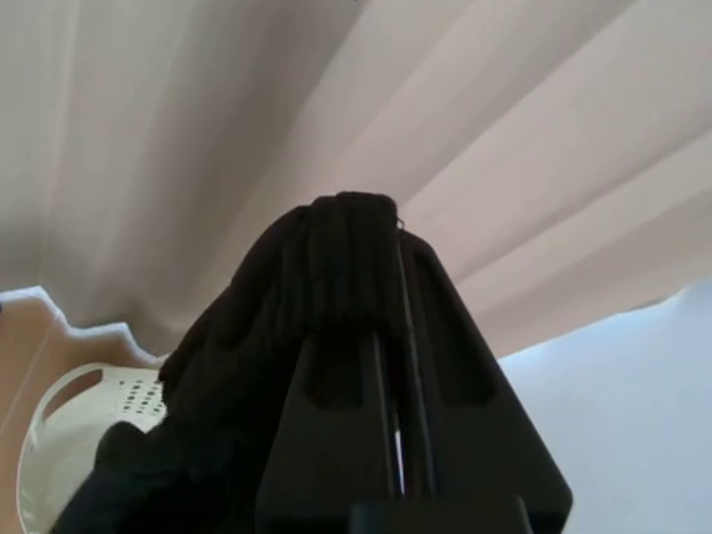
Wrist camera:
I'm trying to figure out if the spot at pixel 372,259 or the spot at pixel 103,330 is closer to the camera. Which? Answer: The spot at pixel 372,259 is closest.
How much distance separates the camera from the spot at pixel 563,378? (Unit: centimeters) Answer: I'd say 90.5 centimetres.
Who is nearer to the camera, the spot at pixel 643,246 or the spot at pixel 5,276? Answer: The closer one is the spot at pixel 643,246.
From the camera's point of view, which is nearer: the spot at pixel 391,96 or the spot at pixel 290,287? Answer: The spot at pixel 290,287 is closer to the camera.
